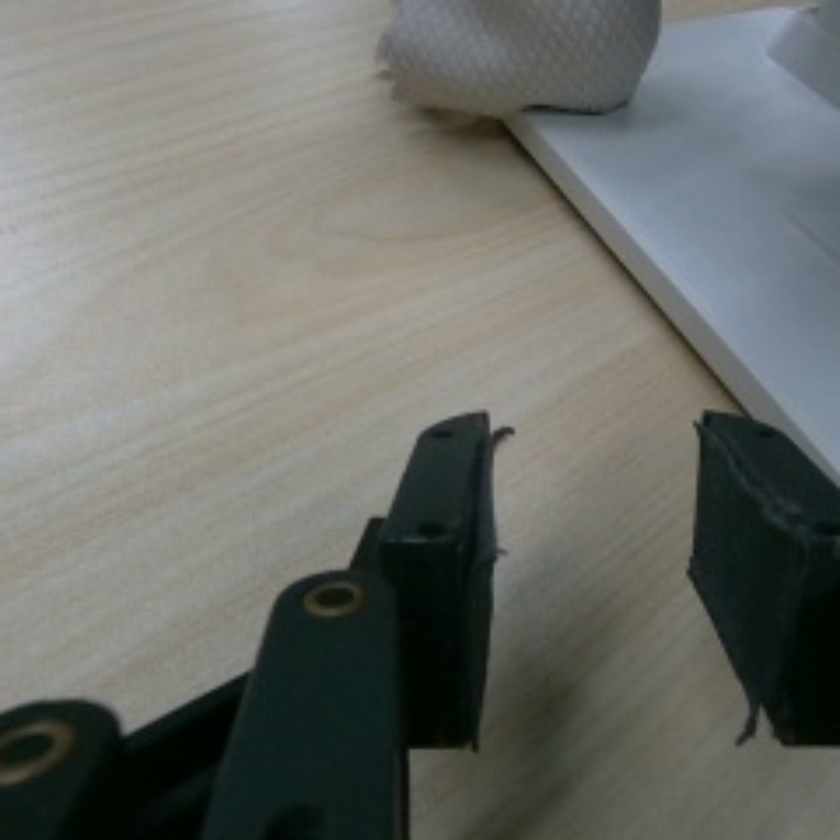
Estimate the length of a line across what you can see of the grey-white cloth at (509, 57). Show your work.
Actual size ≈ 6.4 cm
Edges: (383, 57), (649, 57)
Apparent size = 649 - 383 = 266 px
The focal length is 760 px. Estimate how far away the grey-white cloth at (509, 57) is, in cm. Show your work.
Distance from the camera = focal length * actual size / apparent size = 760 * 6.4 / 266 = 18.3 cm
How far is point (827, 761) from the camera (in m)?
0.111
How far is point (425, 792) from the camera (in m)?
0.102
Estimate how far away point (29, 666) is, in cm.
10.5
